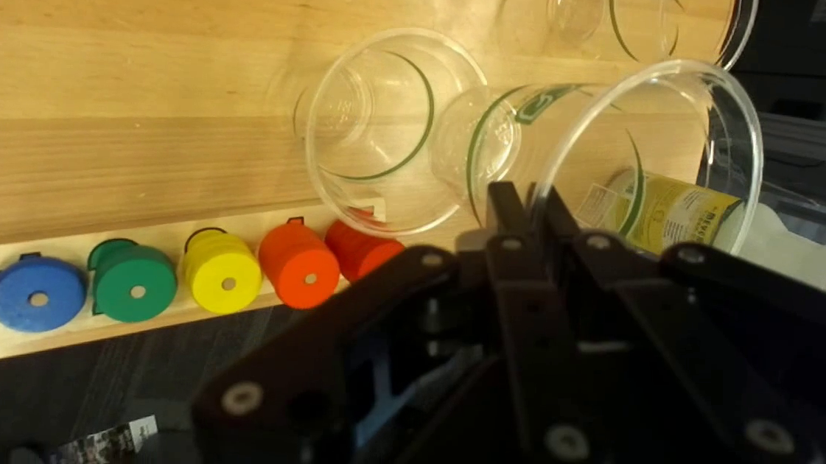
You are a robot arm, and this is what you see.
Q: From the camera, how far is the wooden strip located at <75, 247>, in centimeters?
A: 27.1cm
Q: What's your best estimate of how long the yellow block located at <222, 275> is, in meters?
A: 0.050m
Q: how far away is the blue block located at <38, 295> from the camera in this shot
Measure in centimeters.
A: 25.8cm
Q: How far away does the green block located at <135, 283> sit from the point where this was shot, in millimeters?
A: 271mm
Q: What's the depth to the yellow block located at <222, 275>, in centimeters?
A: 28.3cm
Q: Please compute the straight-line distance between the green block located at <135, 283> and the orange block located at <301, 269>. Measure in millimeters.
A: 81mm
